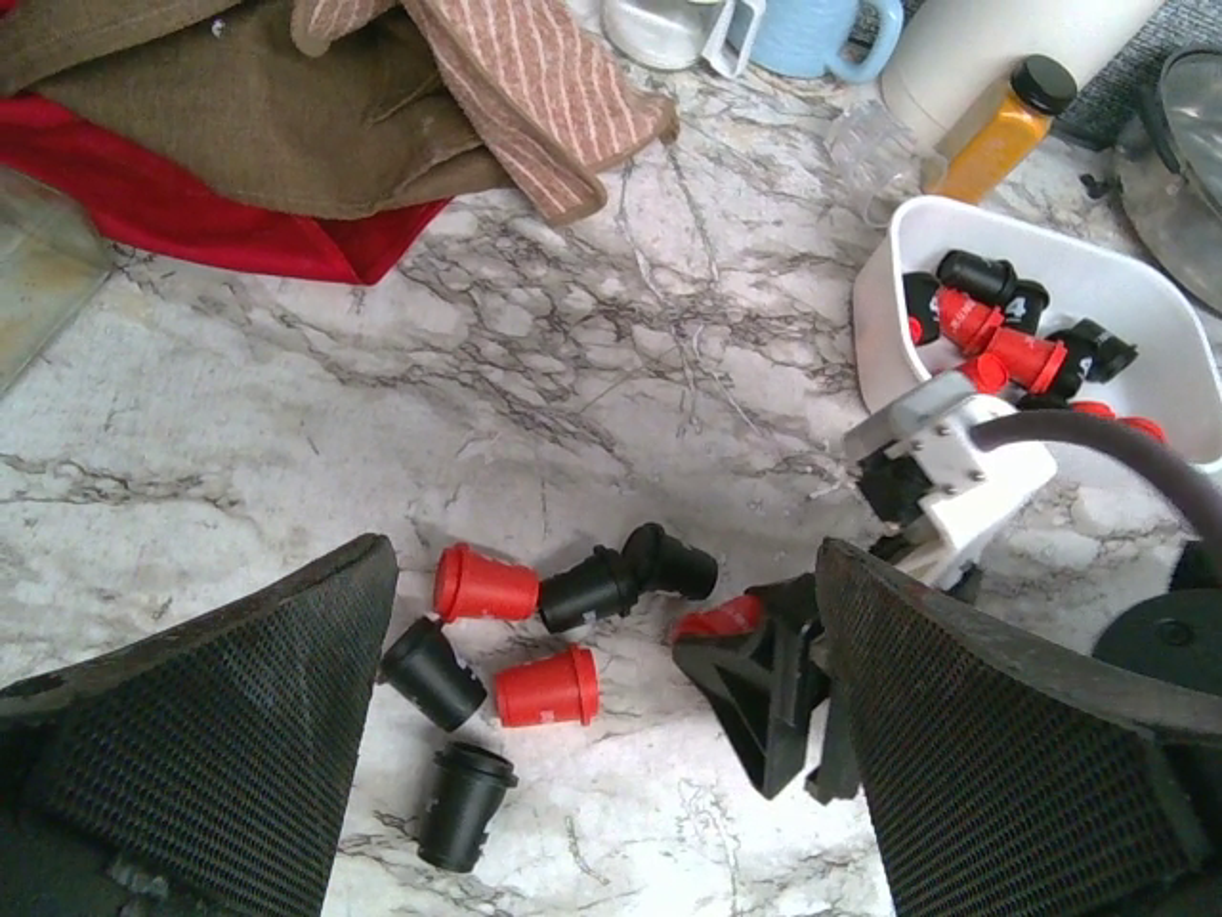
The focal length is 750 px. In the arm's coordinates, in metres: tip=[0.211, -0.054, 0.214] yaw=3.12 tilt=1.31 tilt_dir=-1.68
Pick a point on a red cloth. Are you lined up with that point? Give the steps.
Red cloth: at (146, 201)
Spot straight below the gripper: (467, 680)
Offset right in the picture: about -0.172 m
Offset up in the picture: about 0.218 m
Picture right, in the arm's axes = (cos(yaw), sin(yaw)) = (cos(3.12), sin(3.12)) = (-1.000, 0.022)
Picture up, in the arm's axes = (-sin(yaw), cos(yaw)) = (-0.022, -1.000)
Move = offset right * picture right + offset up * picture up = -0.172 * (-1.000, 0.022) + 0.218 * (-0.022, -1.000) = (0.167, -0.222) m
Target = tip + move = (0.211, -0.054) + (0.167, -0.222) = (0.378, -0.276) m
Length of the move = sqrt(0.167^2 + (-0.222)^2) = 0.278 m
Lined up (within 0.02 m)? 0.278 >= 0.02, so no
